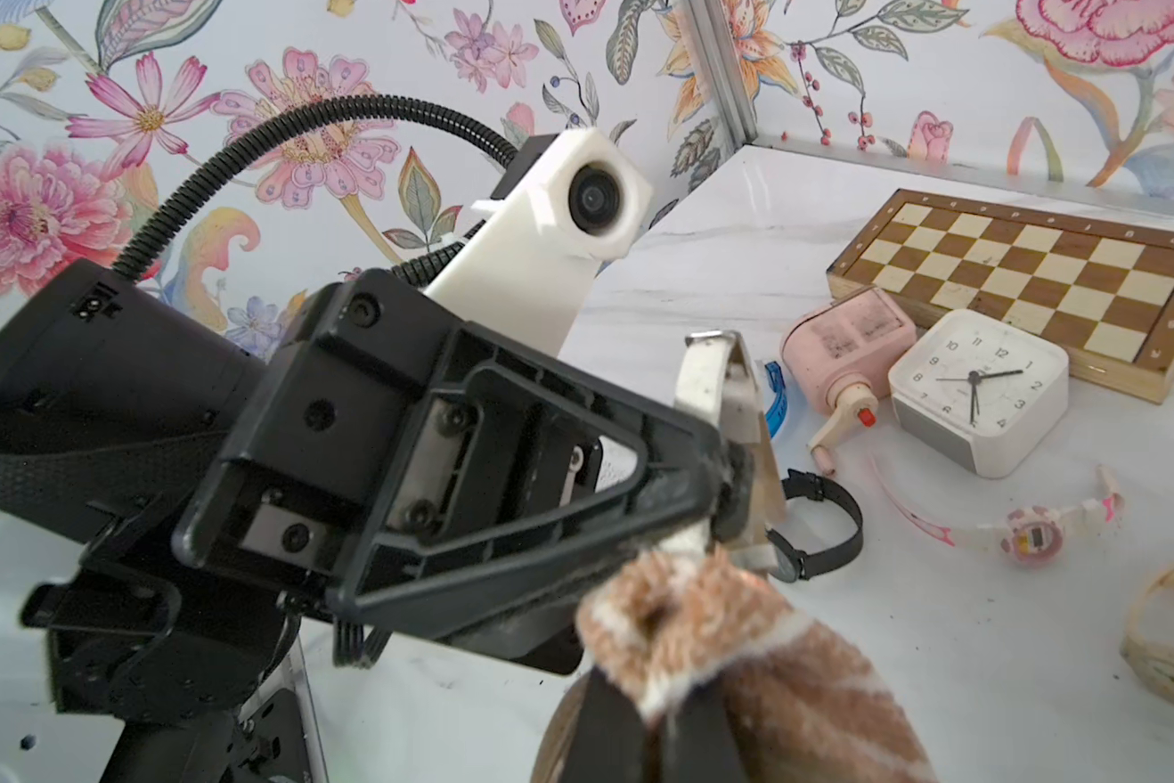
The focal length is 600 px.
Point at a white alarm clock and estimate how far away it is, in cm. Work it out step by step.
Location: (982, 380)
Edges: (940, 450), (1016, 329)
Size in the image = √((1016 - 940)² + (450 - 329)²) = 143 px
Actual size ≈ 9.4 cm
Distance from the camera = focal length × actual size / size in the image = 600 × 9.4 / 143 = 39.4 cm
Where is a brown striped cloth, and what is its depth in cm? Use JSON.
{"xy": [685, 622], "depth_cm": 7.9}
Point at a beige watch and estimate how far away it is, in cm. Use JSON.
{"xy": [1166, 666], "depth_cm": 27.6}
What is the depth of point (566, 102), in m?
0.730
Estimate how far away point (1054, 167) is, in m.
0.566
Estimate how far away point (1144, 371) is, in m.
0.364
